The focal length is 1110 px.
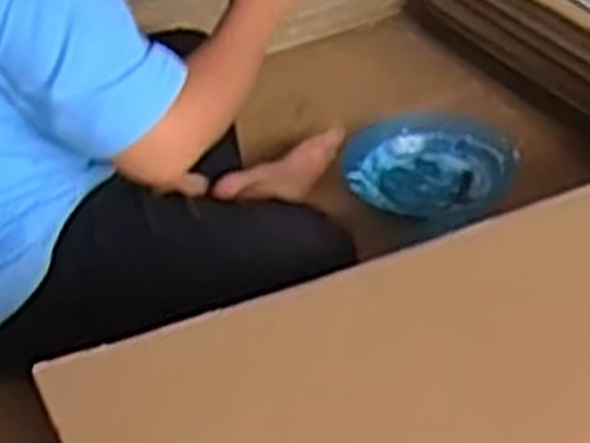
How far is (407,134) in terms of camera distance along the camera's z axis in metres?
1.410

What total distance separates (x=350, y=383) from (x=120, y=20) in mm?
411

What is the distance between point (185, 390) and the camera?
0.761 metres

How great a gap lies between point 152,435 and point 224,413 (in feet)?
0.166

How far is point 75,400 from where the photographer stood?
74.7 centimetres

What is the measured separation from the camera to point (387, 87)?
5.110 ft

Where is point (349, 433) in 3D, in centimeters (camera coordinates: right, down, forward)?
(3.6, 14.0, 73.9)

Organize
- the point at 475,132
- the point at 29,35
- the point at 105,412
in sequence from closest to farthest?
the point at 105,412 → the point at 29,35 → the point at 475,132

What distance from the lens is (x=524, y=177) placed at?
1.337 metres

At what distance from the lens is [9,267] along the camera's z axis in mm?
1055

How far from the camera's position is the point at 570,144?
53.00 inches

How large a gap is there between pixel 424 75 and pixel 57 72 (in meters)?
0.742

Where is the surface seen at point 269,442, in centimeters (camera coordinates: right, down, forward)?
(-1.7, 14.4, 73.1)

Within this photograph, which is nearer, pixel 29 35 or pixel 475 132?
pixel 29 35

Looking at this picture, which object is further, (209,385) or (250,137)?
(250,137)

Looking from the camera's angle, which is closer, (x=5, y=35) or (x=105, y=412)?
(x=105, y=412)

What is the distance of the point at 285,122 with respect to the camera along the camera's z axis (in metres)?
1.481

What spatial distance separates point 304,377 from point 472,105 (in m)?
0.777

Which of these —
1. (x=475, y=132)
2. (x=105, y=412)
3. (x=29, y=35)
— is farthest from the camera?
(x=475, y=132)

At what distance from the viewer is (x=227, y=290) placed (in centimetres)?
95.2

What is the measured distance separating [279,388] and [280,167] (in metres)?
0.597

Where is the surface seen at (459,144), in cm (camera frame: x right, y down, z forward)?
(20.7, -9.8, 139.5)

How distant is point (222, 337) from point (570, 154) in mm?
683
